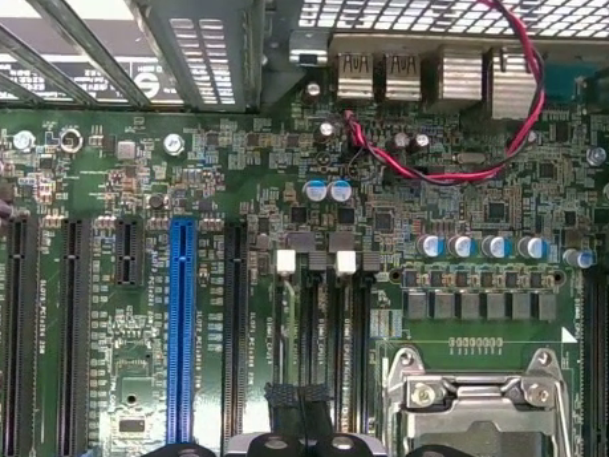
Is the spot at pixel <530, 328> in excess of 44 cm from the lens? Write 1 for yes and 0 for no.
0

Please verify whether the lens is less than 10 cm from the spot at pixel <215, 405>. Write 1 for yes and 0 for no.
0

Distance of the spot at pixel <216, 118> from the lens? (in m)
about 0.206 m

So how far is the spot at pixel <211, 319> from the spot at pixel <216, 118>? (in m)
about 0.079 m

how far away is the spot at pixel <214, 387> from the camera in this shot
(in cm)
about 20.6 cm

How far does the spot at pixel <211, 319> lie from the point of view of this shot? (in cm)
about 20.6 cm

